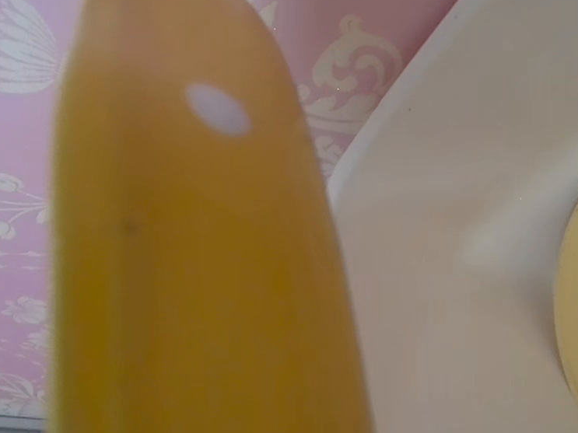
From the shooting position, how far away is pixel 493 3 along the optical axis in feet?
0.754

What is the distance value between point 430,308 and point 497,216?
69 mm

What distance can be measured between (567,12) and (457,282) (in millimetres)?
147

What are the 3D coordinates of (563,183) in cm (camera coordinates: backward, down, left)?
(-30.5, -1.8, -15.8)

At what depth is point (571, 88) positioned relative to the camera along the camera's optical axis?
0.851 feet

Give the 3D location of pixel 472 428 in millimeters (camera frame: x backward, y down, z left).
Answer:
(-259, 97, -90)

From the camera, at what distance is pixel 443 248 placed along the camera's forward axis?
1.020 ft

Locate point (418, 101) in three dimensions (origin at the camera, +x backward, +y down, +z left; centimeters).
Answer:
(-26.3, -5.5, -6.5)

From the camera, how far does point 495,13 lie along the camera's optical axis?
23.3cm

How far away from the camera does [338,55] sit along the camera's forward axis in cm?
26.7

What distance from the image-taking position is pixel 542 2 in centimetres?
22.9

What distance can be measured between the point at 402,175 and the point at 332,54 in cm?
7.2

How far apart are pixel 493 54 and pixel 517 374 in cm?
16.5

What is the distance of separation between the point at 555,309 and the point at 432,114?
142 mm

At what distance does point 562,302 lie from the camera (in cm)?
31.5

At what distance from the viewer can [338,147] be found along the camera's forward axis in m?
0.322

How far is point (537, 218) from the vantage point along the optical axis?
0.320m
